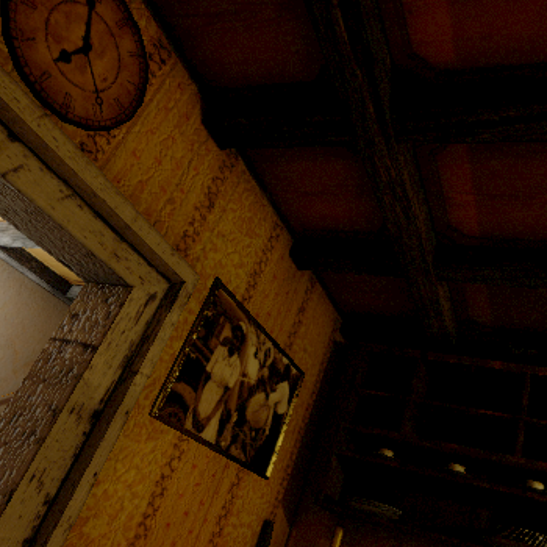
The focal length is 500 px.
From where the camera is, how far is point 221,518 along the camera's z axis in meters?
2.30

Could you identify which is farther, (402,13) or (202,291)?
(202,291)

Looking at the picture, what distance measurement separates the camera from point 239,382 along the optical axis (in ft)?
7.66

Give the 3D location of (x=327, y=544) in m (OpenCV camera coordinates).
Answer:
(0.31, 1.51, 2.72)

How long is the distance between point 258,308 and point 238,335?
193mm

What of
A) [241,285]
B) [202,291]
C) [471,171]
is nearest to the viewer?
[471,171]

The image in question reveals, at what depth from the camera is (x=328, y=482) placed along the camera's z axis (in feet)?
8.77

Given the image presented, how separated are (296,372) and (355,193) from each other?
1105mm

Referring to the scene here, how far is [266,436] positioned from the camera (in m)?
2.56

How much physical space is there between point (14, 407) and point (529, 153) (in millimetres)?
1866

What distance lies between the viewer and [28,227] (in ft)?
5.40

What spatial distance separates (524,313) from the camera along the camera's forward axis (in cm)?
247

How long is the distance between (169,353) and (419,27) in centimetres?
141

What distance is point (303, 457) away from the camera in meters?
2.94

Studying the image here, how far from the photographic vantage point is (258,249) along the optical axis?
2.40 metres

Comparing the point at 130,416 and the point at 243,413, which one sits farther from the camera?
the point at 243,413

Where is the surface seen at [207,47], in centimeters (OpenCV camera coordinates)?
(-21, -79, 185)

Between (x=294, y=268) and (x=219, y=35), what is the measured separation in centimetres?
123

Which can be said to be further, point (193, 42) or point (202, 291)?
point (202, 291)

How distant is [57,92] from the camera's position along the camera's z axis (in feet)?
5.00

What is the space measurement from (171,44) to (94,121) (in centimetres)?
46

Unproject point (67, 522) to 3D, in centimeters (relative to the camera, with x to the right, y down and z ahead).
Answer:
(-58, 74, 158)

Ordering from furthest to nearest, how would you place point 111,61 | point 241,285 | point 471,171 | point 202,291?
point 241,285 > point 202,291 > point 471,171 > point 111,61
